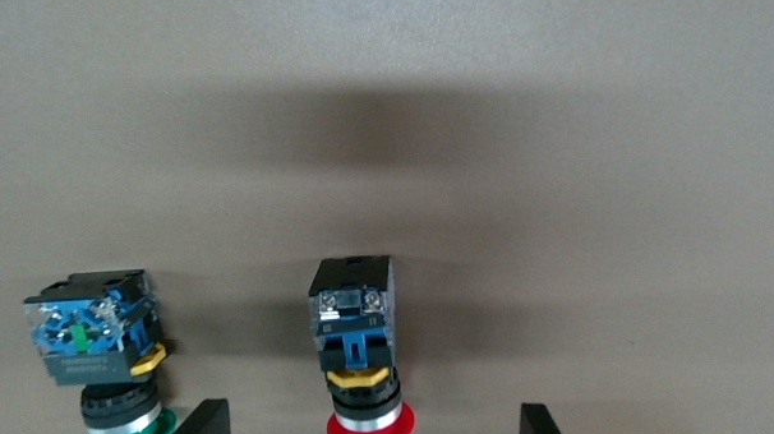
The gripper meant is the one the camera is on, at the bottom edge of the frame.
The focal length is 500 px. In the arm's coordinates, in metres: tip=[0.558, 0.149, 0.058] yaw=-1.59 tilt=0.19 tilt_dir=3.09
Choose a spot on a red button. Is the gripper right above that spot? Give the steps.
Red button: pixel (360, 363)
Going straight down, the gripper lands at: (383, 365)
Gap right in the picture ≈ -0.008 m
Gap up in the picture ≈ 0.003 m
Picture right, in the arm's axes = (cos(yaw), sin(yaw)) = (cos(-1.59), sin(-1.59)) = (-0.019, -1.000)
Picture up, in the arm's axes = (-sin(yaw), cos(yaw)) = (1.000, -0.019)
Move = gap right · picture right + gap up · picture up = -0.008 · (-0.019, -1.000) + 0.003 · (1.000, -0.019) = (0.003, 0.008) m
Target = tip + move = (0.558, 0.149) + (0.003, 0.008) = (0.561, 0.157) m
Distance to move = √(0.003² + 0.008²) = 0.009 m
Lined up (within 0.02 m)? 0.009 < 0.02, so yes
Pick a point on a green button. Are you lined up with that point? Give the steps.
Green button: pixel (101, 368)
Going straight down, the gripper lands at: (383, 365)
Gap right in the picture ≈ -0.113 m
Gap up in the picture ≈ -0.002 m
Picture right, in the arm's axes = (cos(yaw), sin(yaw)) = (cos(-1.59), sin(-1.59)) = (-0.019, -1.000)
Picture up, in the arm's axes = (-sin(yaw), cos(yaw)) = (1.000, -0.019)
Move = gap right · picture right + gap up · picture up = -0.113 · (-0.019, -1.000) + (-0.002) · (1.000, -0.019) = (0.000, 0.113) m
Target = tip + move = (0.558, 0.149) + (0.000, 0.113) = (0.558, 0.262) m
Distance to move = √(0.000² + 0.113²) = 0.113 m
Lined up (within 0.02 m)? 0.113 ≥ 0.02, so no
